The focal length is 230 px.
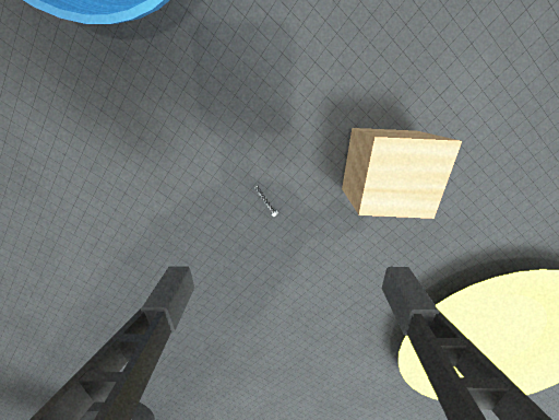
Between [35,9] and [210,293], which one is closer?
[35,9]

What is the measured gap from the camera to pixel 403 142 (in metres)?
0.107

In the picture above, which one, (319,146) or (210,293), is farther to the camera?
(210,293)

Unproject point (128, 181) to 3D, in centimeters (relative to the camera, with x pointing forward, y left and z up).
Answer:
(16.0, 10.5, 2.0)

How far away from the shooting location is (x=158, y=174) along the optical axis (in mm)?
158

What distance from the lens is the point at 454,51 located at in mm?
125

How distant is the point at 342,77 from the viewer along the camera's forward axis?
0.131m

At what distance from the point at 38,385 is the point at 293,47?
0.433 m

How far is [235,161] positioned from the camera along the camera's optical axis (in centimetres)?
15.3

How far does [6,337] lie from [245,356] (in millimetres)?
241

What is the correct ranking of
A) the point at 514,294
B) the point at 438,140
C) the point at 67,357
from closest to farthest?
the point at 438,140 < the point at 514,294 < the point at 67,357

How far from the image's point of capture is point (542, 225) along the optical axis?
0.553 ft

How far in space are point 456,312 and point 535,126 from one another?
152mm

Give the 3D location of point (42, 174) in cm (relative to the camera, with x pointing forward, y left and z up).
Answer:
(15.9, 16.3, 2.4)

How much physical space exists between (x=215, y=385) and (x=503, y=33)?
374 mm

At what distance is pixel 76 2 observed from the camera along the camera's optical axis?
0.333 ft

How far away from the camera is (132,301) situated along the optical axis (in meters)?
0.209
